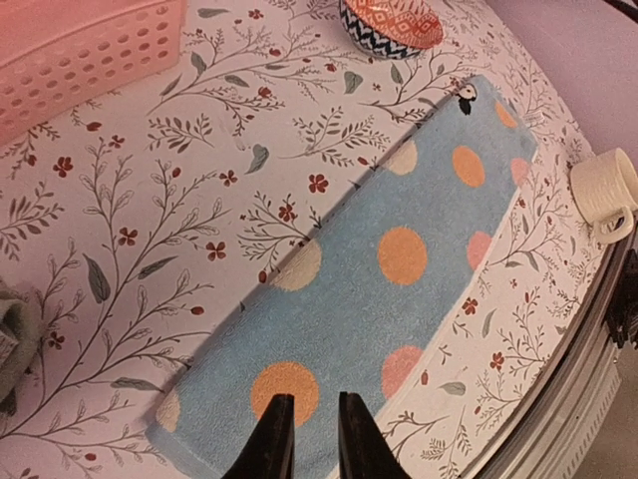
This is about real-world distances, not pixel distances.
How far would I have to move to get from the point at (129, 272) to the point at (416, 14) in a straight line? 37.8 centimeters.
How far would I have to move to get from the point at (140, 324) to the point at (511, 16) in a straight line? 77.7 centimeters.
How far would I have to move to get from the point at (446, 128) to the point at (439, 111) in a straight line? 2.0 centimeters.
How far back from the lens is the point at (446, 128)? 31.4 centimeters.
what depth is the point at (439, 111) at 31.7 centimeters.
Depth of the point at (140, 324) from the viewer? 19.2 centimeters.
